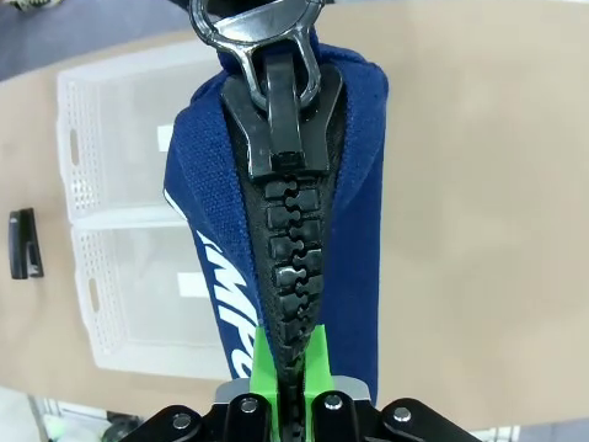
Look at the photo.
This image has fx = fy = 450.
**Any pouch in view?**
yes

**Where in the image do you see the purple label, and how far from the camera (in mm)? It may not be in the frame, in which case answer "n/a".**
n/a

